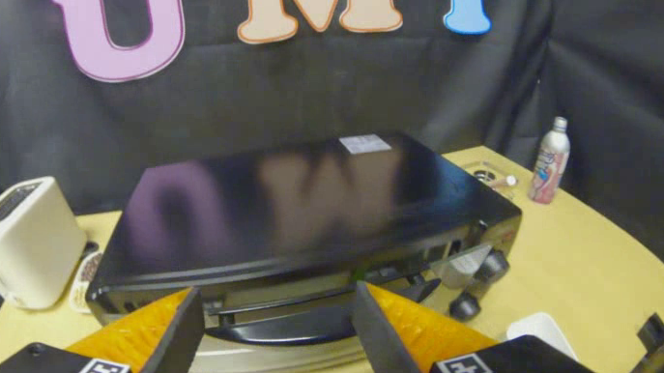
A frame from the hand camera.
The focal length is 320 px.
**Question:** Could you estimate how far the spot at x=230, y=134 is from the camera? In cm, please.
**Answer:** About 62.3 centimetres.

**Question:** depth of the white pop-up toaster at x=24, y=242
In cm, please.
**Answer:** About 27.9 centimetres.

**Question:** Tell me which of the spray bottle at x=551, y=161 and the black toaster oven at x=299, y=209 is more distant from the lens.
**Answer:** The spray bottle.

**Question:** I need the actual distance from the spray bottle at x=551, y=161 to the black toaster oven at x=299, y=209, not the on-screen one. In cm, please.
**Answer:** About 52.6 centimetres.

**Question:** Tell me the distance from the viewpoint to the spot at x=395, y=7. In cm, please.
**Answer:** About 56.9 centimetres.

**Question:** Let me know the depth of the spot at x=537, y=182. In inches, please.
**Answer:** About 21.2 inches.

